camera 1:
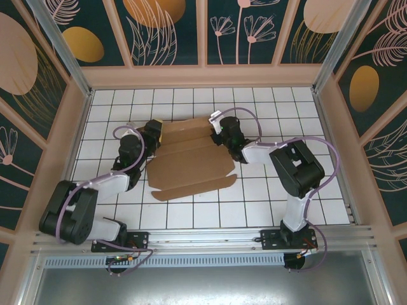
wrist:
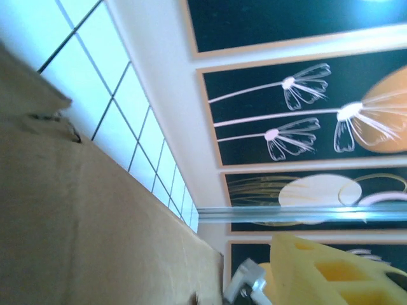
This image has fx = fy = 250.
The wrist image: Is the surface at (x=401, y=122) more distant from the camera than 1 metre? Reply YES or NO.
NO.
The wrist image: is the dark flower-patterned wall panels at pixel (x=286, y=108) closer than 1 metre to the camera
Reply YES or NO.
YES.
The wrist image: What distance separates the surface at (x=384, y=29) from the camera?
Roughly 0.403 metres.
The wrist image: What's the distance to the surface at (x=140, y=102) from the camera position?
Roughly 0.468 metres.
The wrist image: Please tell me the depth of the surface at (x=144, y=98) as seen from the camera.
Roughly 0.481 metres.
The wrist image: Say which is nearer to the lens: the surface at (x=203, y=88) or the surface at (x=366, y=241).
The surface at (x=203, y=88).
